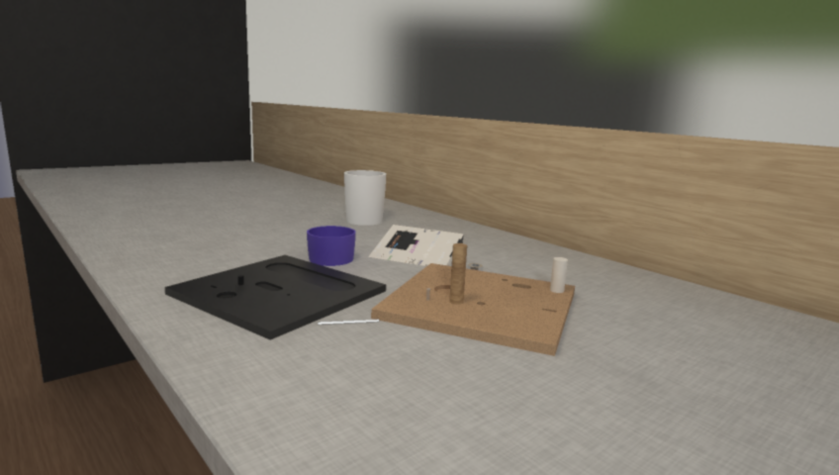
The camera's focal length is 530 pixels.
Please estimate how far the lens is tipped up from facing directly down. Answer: 75 deg
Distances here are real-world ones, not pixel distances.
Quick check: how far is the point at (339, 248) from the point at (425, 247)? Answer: 14cm
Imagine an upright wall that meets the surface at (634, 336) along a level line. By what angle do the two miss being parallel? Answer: 90 deg
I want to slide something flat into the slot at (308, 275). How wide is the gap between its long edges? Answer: 4cm
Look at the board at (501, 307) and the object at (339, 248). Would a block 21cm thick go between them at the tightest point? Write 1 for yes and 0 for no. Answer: 0
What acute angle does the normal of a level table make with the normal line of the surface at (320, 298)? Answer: 0 deg
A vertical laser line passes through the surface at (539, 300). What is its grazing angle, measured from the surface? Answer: 90 deg
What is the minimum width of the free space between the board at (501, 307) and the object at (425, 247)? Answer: 2cm
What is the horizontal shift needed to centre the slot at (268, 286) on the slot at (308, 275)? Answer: 6cm
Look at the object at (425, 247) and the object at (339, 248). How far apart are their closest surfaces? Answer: 2cm
